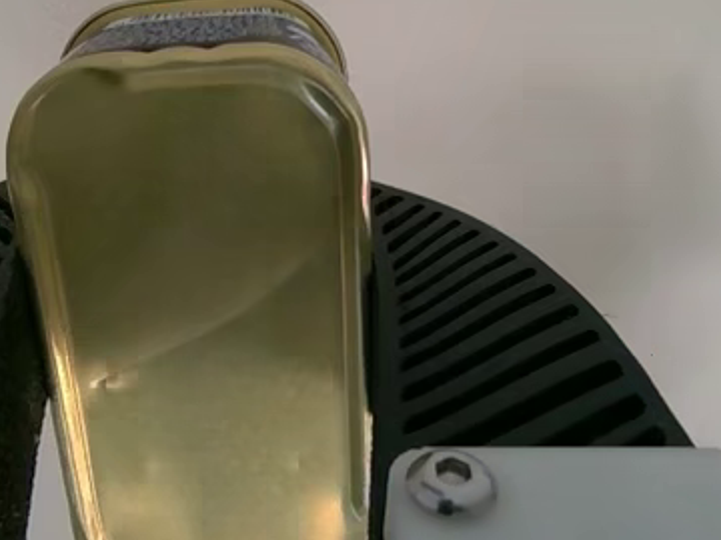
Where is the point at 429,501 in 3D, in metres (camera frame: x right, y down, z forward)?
(0.005, 0.019, 0.068)

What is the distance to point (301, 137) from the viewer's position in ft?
0.330

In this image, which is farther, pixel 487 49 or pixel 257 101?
pixel 487 49

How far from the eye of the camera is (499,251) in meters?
0.111

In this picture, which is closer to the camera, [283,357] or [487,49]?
[283,357]

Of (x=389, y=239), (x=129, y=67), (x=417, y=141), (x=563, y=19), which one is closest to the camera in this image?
(x=129, y=67)

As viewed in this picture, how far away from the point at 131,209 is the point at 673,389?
43.5 centimetres

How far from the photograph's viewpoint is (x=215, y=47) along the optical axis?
0.100 meters

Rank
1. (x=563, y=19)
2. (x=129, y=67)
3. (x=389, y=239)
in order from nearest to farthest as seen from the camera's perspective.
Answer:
1. (x=129, y=67)
2. (x=389, y=239)
3. (x=563, y=19)

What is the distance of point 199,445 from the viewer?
0.117 metres

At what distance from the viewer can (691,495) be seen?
2.76 inches

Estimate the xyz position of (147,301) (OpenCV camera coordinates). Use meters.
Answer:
(-0.030, 0.004, 0.107)

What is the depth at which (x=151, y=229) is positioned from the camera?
10.3cm

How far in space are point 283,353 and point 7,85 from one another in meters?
0.197

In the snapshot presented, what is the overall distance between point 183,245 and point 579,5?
362 millimetres

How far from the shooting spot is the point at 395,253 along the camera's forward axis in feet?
0.371

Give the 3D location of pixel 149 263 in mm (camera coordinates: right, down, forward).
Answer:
(-29, -1, 105)

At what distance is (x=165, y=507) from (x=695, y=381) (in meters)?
0.431

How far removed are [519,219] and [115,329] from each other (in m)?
0.312

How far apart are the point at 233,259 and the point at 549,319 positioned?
41 millimetres

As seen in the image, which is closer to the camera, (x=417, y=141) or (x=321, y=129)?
(x=321, y=129)

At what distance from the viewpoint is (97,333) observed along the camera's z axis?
108 mm

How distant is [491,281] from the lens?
0.106 meters
